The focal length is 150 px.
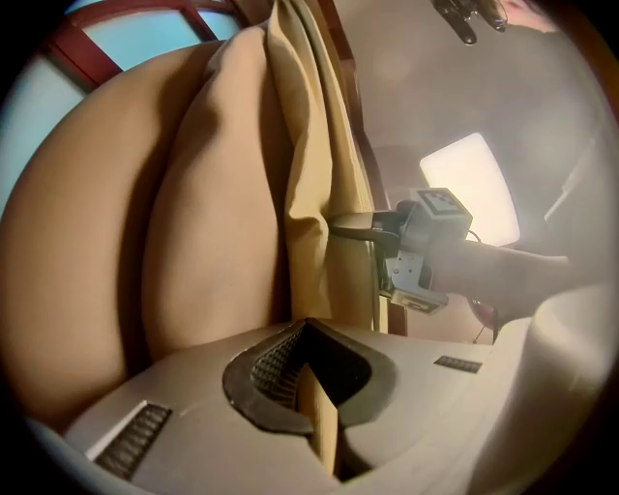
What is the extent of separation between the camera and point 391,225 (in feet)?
0.522

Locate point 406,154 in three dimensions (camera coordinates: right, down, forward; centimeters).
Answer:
(101.3, -90.1, 114.8)

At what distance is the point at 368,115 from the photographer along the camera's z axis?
99.7 centimetres

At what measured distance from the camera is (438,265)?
0.384 feet

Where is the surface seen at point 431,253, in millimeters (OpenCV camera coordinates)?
(129, 10, 121)

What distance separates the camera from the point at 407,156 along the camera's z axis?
114.2 cm

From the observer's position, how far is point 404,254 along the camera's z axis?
0.440 feet

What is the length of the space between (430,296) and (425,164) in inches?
24.86

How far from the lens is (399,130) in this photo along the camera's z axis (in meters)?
1.056

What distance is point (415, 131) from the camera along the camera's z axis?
1.012 metres

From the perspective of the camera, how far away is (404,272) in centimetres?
12.7

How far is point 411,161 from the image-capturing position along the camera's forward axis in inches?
43.89

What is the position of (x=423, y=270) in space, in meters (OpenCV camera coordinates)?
(0.116, 0.026, 0.120)

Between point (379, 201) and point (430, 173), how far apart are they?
0.844ft

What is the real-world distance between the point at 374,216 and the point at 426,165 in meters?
0.561
